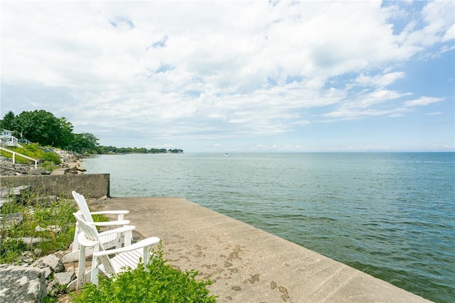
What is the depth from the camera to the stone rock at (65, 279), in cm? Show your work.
Opposite edges: (54, 278), (74, 275)
Real size across the view ≈ 26.5 cm
Size in the image = √((74 - 54)² + (278 - 275)²) = 20 px
Focal length ≈ 250 px
Distance = focal length · real size / size in the image = 250 · 26.5 / 20 = 331.2 cm
